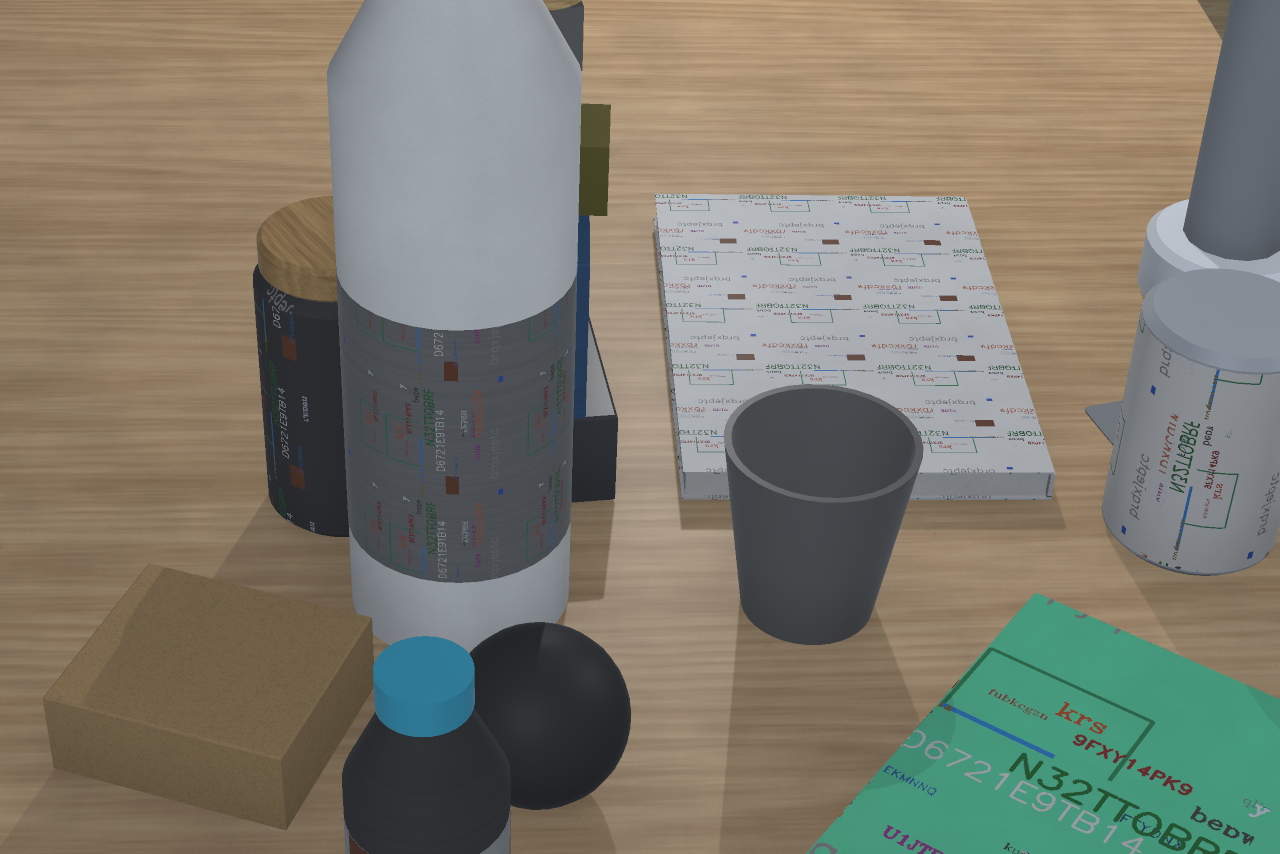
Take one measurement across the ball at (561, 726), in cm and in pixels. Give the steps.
Physical size ≈ 6.3 cm
Edge pixels: (523, 624), (586, 794)
Size in pixels = √((586 − 523)² + (794 − 624)²) = 181 px
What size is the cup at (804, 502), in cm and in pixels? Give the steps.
Physical size ≈ 10.2 cm
Edge pixels: (762, 630), (842, 387)
Size in pixels = √((842 − 762)² + (630 − 387)²) = 256 px
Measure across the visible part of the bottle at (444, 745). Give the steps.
Physical size ≈ 4.3 cm
Edge pixels: (355, 745), (498, 745)
Size in pixels = 498 − 355 = 143 px
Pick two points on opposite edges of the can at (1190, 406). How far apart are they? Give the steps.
Physical size ≈ 12.5 cm
Edge pixels: (1190, 271), (1190, 574)
Size in pixels = 574 − 271 = 303 px
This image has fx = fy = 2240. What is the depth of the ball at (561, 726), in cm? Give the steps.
Distance = focal length × physical size / size in pixels = 2240 × 6.3 / 181 = 78.0 cm
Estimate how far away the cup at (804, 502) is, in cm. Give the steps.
Distance = focal length × physical size / size in pixels = 2240 × 10.2 / 256 = 89.2 cm
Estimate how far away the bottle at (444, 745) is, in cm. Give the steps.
Distance = focal length × physical size / size in pixels = 2240 × 4.3 / 143 = 67.4 cm
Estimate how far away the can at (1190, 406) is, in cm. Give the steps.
Distance = focal length × physical size / size in pixels = 2240 × 12.5 / 303 = 92.4 cm
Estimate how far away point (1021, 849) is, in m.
0.767
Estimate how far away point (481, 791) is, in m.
0.671
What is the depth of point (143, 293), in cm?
107.9
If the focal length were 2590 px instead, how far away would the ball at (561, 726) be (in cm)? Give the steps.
Distance = focal length × physical size / size in pixels = 2590 × 6.3 / 181 = 90.1 cm
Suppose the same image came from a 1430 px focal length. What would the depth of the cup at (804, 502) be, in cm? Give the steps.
Distance = focal length × physical size / size in pixels = 1430 × 10.2 / 256 = 57.0 cm
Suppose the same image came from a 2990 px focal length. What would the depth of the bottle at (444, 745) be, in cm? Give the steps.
Distance = focal length × physical size / size in pixels = 2990 × 4.3 / 143 = 89.9 cm
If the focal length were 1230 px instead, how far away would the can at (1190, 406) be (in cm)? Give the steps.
Distance = focal length × physical size / size in pixels = 1230 × 12.5 / 303 = 50.7 cm
